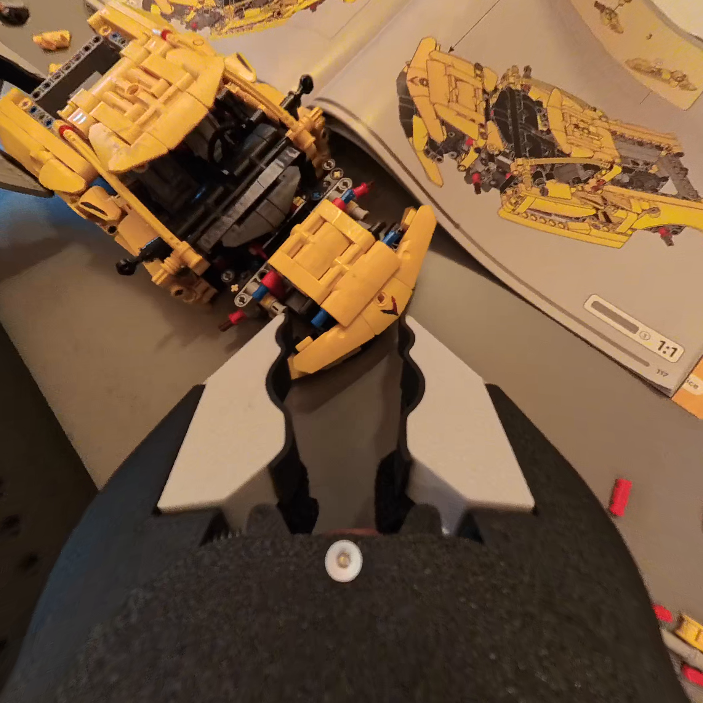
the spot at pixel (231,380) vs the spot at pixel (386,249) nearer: the spot at pixel (231,380)
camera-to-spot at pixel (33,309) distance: 19.4 cm
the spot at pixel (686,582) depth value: 12.9 cm
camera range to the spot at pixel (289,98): 14.9 cm
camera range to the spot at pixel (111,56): 17.8 cm
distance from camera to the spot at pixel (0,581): 13.8 cm
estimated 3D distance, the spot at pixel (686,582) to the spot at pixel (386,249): 18.8 cm
